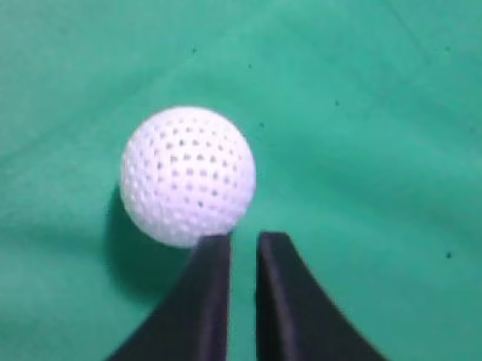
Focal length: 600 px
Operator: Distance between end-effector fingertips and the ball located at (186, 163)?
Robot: 4.6 cm
